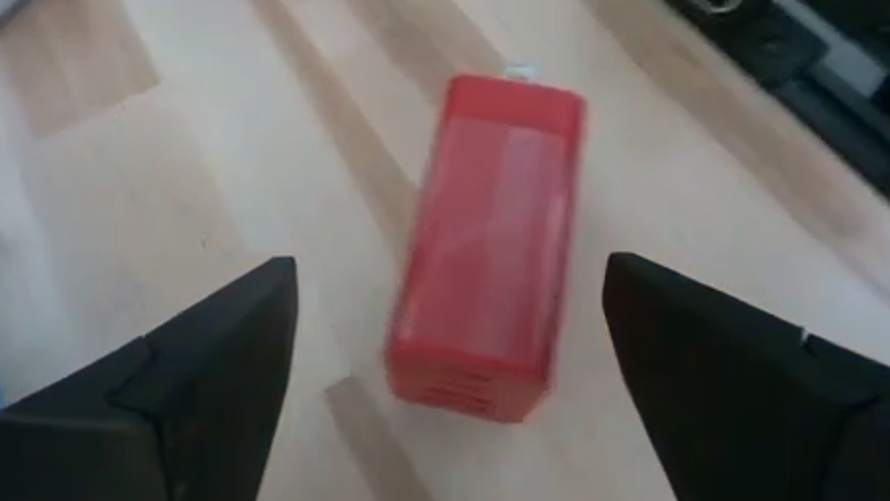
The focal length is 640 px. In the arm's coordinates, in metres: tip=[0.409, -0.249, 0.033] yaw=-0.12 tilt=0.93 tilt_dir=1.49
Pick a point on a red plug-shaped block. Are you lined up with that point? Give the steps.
Red plug-shaped block: pixel (488, 248)
Spot straight below the gripper: (460, 281)
Offset right in the image ≈ 0.005 m
Offset up in the image ≈ 0.004 m
Image right, in the arm's axes = (cos(yaw), sin(yaw)) = (cos(-0.12), sin(-0.12)) = (0.993, -0.120)
Image up, in the arm's axes = (-sin(yaw), cos(yaw)) = (0.120, 0.993)
Move = offset right × image right + offset up × image up = 0.005 × (0.993, -0.120) + 0.004 × (0.120, 0.993) = (0.005, 0.003) m
New position = tip + move = (0.409, -0.249) + (0.005, 0.003) = (0.414, -0.246) m
Length of the move = √(0.005² + 0.003²) = 0.006 m
Lined up (within 0.02 m)? 0.006 < 0.02, so yes
